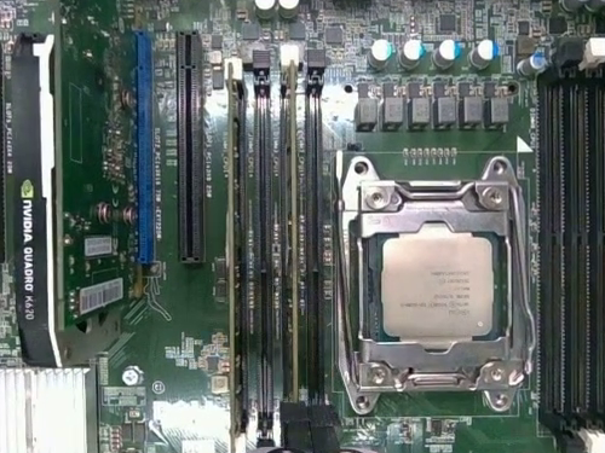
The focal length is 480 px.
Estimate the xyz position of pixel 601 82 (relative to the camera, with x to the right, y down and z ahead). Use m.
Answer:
(0.117, -0.056, 0.194)

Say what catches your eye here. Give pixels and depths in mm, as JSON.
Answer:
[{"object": "processor socket", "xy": [434, 289], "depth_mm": 188}]

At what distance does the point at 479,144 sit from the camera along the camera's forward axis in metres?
0.198

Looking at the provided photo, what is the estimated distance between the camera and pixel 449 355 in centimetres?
18.9

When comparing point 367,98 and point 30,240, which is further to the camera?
point 367,98

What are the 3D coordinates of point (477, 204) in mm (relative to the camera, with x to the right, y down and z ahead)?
(69, -8, 194)

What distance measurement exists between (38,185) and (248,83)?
0.095 metres

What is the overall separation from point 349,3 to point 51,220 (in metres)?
0.144

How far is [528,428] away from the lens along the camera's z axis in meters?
0.196

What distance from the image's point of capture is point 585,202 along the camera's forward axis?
196 millimetres

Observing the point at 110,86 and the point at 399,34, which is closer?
the point at 110,86

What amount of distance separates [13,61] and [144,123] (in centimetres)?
6.5

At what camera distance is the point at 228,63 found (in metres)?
0.171

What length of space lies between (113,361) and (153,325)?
2.2 centimetres

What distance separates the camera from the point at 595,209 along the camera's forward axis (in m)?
0.196

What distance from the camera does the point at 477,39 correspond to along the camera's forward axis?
0.652ft

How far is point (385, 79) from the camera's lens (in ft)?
0.644

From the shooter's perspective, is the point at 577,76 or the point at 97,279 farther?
the point at 577,76
